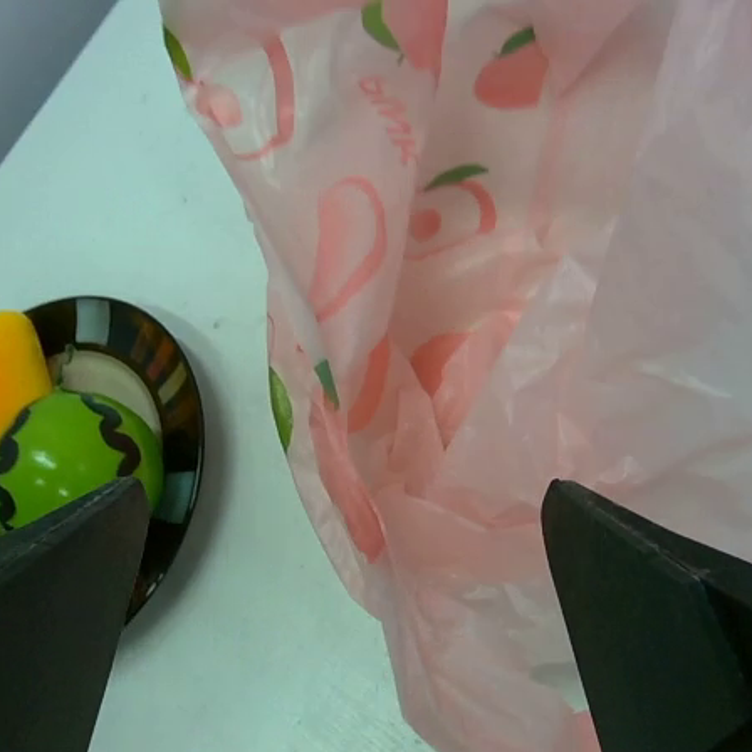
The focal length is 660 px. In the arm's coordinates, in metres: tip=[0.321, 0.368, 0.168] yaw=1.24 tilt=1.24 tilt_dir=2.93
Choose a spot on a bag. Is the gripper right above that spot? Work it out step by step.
Bag: at (536, 214)
Spot straight below the gripper: (471, 573)
Gap right in the picture ≈ 0.047 m
Gap up in the picture ≈ 0.174 m
Picture right, in the arm's axes = (cos(yaw), sin(yaw)) = (cos(1.24), sin(1.24)) = (0.325, 0.946)
Picture up, in the arm's axes = (-sin(yaw), cos(yaw)) = (-0.946, 0.325)
Move = gap right * picture right + gap up * picture up = 0.047 * (0.325, 0.946) + 0.174 * (-0.946, 0.325) = (-0.149, 0.101) m
New position = tip + move = (0.321, 0.368) + (-0.149, 0.101) = (0.172, 0.469) m
Length of the move = sqrt((-0.149)^2 + 0.101^2) = 0.180 m
Lined up (within 0.02 m)? 0.180 >= 0.02, so no
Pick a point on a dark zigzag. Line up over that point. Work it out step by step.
Dark zigzag: at (118, 440)
Spot straight below the gripper: (471, 573)
Gap right in the picture ≈ -0.148 m
Gap up in the picture ≈ 0.059 m
Picture right, in the arm's axes = (cos(yaw), sin(yaw)) = (cos(1.24), sin(1.24)) = (0.325, 0.946)
Picture up, in the arm's axes = (-sin(yaw), cos(yaw)) = (-0.946, 0.325)
Move = gap right * picture right + gap up * picture up = -0.148 * (0.325, 0.946) + 0.059 * (-0.946, 0.325) = (-0.104, -0.121) m
New position = tip + move = (0.321, 0.368) + (-0.104, -0.121) = (0.217, 0.247) m
Length of the move = sqrt((-0.104)^2 + (-0.121)^2) = 0.160 m
Lined up before moving (within 0.02 m)? 0.160 >= 0.02, so no
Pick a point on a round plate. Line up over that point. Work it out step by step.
Round plate: at (130, 360)
Spot straight below the gripper: (471, 573)
Gap right in the picture ≈ -0.185 m
Gap up in the picture ≈ 0.126 m
Picture right, in the arm's axes = (cos(yaw), sin(yaw)) = (cos(1.24), sin(1.24)) = (0.325, 0.946)
Picture up, in the arm's axes = (-sin(yaw), cos(yaw)) = (-0.946, 0.325)
Move = gap right * picture right + gap up * picture up = -0.185 * (0.325, 0.946) + 0.126 * (-0.946, 0.325) = (-0.179, -0.134) m
New position = tip + move = (0.321, 0.368) + (-0.179, -0.134) = (0.142, 0.234) m
Length of the move = sqrt((-0.179)^2 + (-0.134)^2) = 0.224 m
Lined up before moving (within 0.02 m)? 0.224 >= 0.02, so no
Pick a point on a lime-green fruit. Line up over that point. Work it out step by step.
Lime-green fruit: at (69, 443)
Spot straight below the gripper: (471, 573)
Gap right in the picture ≈ -0.160 m
Gap up in the picture ≈ 0.054 m
Picture right, in the arm's axes = (cos(yaw), sin(yaw)) = (cos(1.24), sin(1.24)) = (0.325, 0.946)
Picture up, in the arm's axes = (-sin(yaw), cos(yaw)) = (-0.946, 0.325)
Move = gap right * picture right + gap up * picture up = -0.160 * (0.325, 0.946) + 0.054 * (-0.946, 0.325) = (-0.103, -0.134) m
New position = tip + move = (0.321, 0.368) + (-0.103, -0.134) = (0.218, 0.234) m
Length of the move = sqrt((-0.103)^2 + (-0.134)^2) = 0.169 m
Lined up before moving (within 0.02 m)? 0.169 >= 0.02, so no
